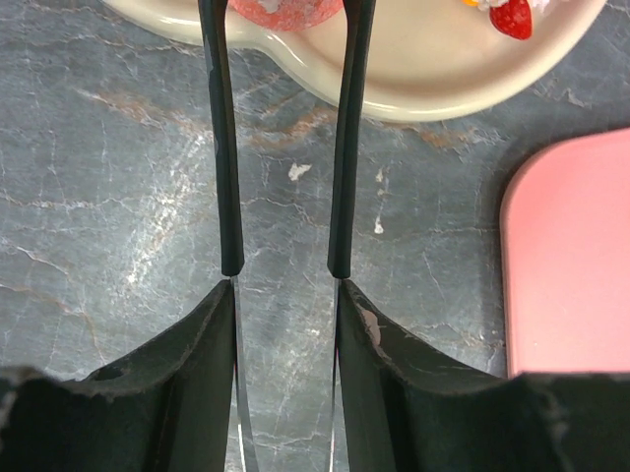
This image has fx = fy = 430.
Taking depth into account, what's the distance between point (598, 238) and point (315, 437)? Answer in a sentence.
The distance of point (598, 238) from point (315, 437) is about 18 cm.
Taking depth into account, what's the distance between point (155, 187) and point (157, 123)? Answer in a sentence.
The distance of point (155, 187) from point (157, 123) is about 3 cm.
Taking depth into account, what's the distance between point (507, 81) and point (255, 83)? Answer in a sentence.
The distance of point (507, 81) from point (255, 83) is about 11 cm.
What's the range from the camera to point (315, 437)? Answer in a sentence.
Point (315, 437) is at a depth of 24 cm.
Range to point (598, 238)? Answer in a sentence.
Along the camera's viewing axis, point (598, 238) is 22 cm out.
how far away is point (57, 74) from the camera in this shot
Answer in a sentence.
The range from the camera to point (57, 74) is 17 cm.
how far away is point (255, 83) from the camera in this shot
Answer in a sentence.
Looking through the camera, point (255, 83) is about 18 cm away.
